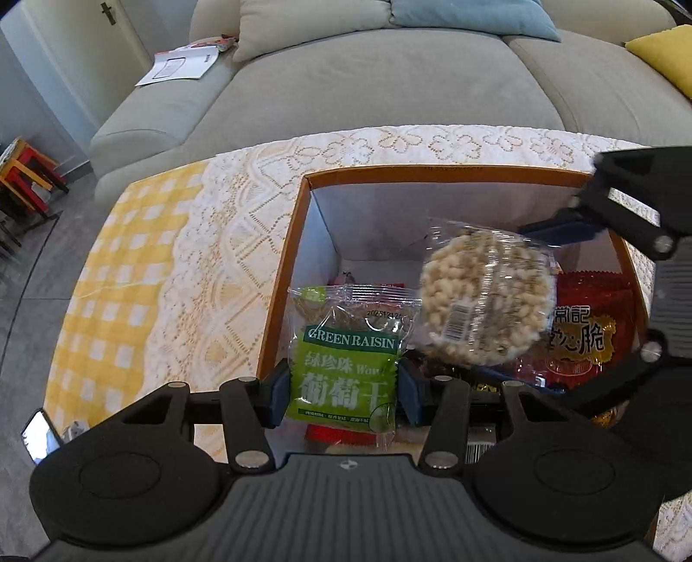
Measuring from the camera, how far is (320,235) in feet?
0.83

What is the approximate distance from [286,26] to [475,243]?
813 mm

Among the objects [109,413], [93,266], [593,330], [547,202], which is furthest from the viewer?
[93,266]

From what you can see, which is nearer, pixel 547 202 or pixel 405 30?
pixel 547 202

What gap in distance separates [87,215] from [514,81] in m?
1.93

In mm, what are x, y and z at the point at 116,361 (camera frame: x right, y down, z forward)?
(-284, 87, 315)

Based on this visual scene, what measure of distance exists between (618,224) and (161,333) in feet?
1.31

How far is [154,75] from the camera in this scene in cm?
63.2

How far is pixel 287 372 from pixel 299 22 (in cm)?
86.3

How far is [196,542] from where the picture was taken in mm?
36

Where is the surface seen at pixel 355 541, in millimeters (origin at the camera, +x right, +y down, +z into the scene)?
(1, 39, 39)

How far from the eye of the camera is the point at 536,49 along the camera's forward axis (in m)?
0.49

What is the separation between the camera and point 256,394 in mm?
103

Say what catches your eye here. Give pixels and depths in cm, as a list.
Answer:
- red snack packet [591,319]: 15.1 cm
- green raisin bag [347,366]: 13.5 cm
- puffed rice cake pack [484,303]: 16.7 cm
- box [433,173]: 20.4 cm

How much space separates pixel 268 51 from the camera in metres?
0.66

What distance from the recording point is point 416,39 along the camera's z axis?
551mm

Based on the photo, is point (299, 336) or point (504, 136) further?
point (504, 136)

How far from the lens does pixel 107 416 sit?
28.2cm
